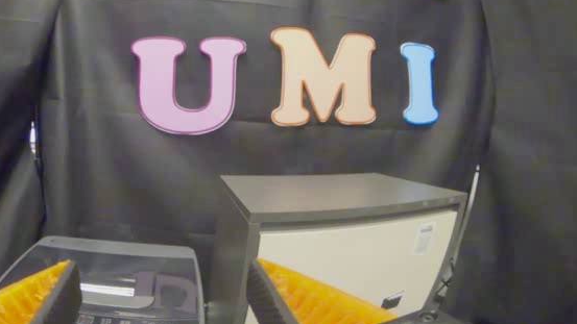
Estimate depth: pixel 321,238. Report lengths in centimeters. 43.2
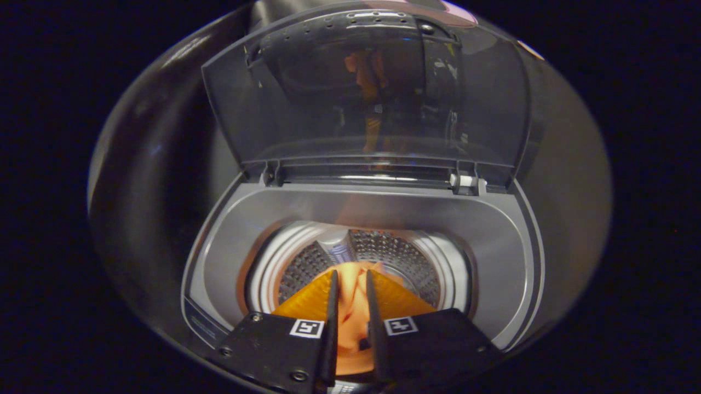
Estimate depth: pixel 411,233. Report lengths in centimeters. 19.7
